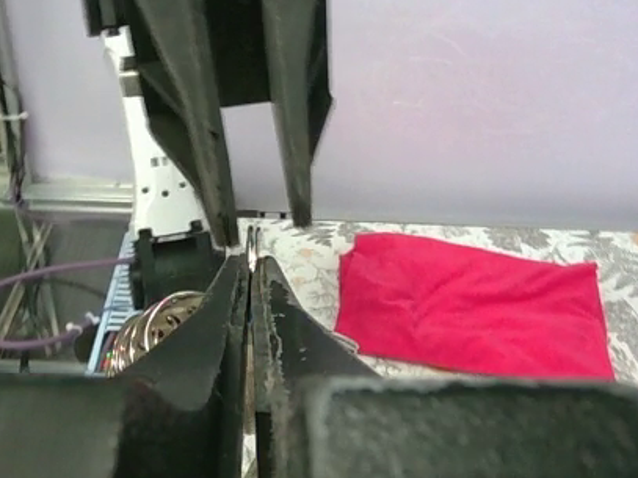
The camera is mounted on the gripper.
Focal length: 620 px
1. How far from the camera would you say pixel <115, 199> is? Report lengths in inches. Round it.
33 inches
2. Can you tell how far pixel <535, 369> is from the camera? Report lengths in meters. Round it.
0.66 meters
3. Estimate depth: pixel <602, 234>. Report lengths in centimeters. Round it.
89 centimeters
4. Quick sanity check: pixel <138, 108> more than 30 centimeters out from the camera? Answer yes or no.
yes
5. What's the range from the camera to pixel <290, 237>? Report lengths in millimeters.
813 millimeters
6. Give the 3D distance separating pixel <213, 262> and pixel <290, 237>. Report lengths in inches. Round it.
11 inches
